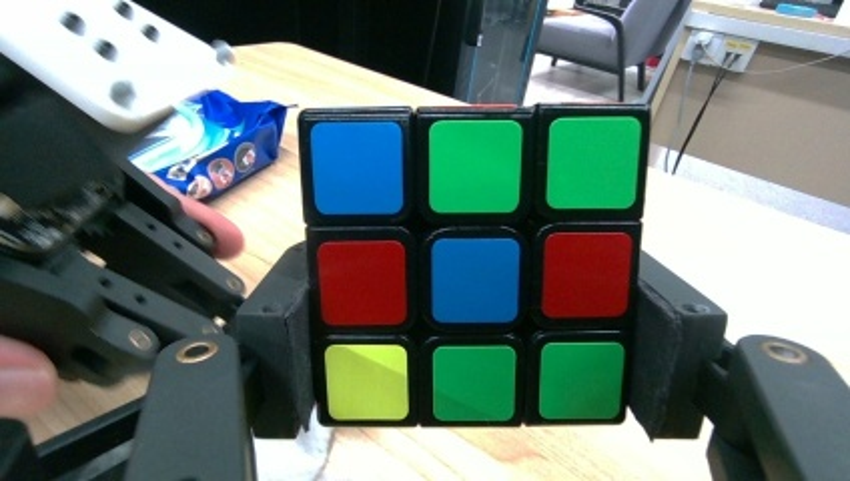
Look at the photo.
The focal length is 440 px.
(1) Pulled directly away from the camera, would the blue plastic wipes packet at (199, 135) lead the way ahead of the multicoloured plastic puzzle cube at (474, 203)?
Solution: yes
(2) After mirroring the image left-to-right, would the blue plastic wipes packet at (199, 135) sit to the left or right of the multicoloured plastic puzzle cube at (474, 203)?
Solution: right
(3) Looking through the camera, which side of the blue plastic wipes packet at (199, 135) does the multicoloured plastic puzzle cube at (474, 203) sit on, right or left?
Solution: right
